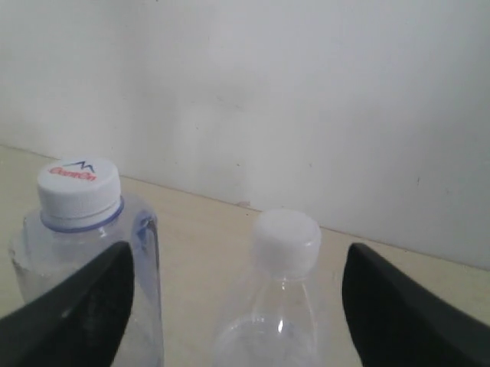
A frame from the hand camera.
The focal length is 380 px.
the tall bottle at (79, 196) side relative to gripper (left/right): left
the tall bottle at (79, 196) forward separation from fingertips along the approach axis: 0.035 meters
